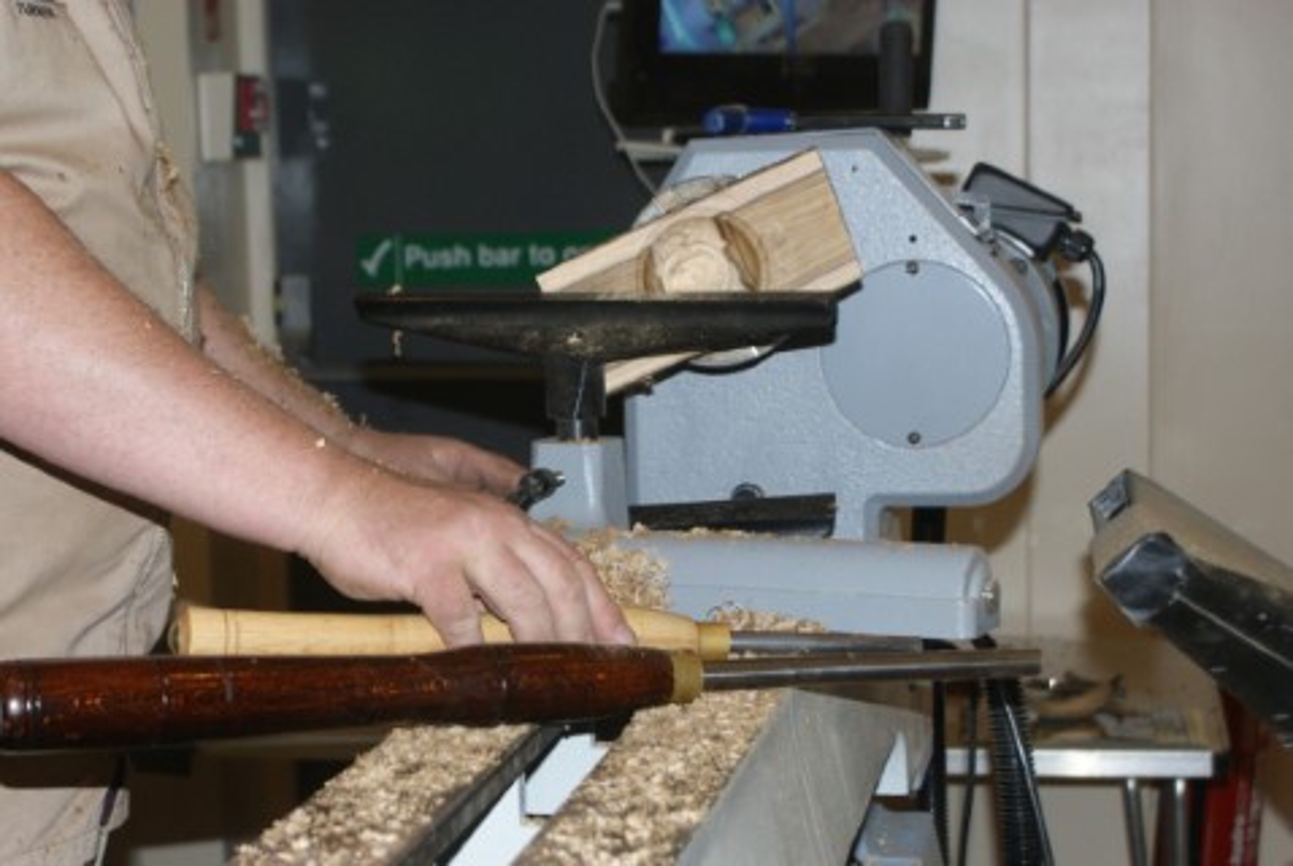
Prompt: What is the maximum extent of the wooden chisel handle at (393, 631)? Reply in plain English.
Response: Measured along its longest side, the wooden chisel handle at (393, 631) is about 0.29 m.

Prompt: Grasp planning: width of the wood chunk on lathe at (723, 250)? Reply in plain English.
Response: Side to side, the width of the wood chunk on lathe at (723, 250) is about 0.07 m.

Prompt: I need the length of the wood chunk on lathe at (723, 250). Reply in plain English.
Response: Along its longest axis, the wood chunk on lathe at (723, 250) measures 0.21 m.

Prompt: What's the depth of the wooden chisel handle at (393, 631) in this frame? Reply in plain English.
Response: From the look of it, the wooden chisel handle at (393, 631) is 1.59 m from the camera.

